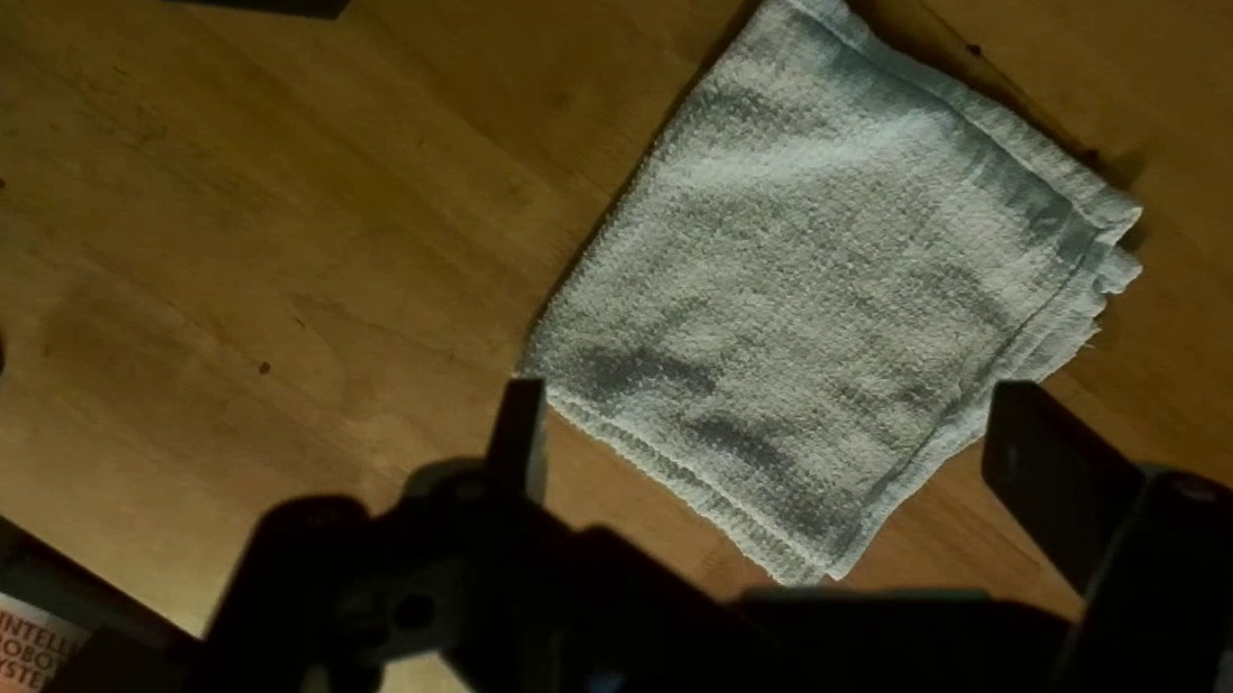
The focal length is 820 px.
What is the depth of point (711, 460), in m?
0.38
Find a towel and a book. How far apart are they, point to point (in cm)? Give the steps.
Towel: pixel (824, 256), depth ≈ 34.9 cm
Book: pixel (17, 643), depth ≈ 79.0 cm
Offset in the image plane ≈ 74.9 cm
Depth offset = 79.0 − 34.9 = 44.1 cm
Total distance = √(offset in the image plane² + depth offset²) = √(74.9² + 44.1²) = 86.9 cm
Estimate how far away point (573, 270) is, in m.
0.36
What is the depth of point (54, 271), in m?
0.38
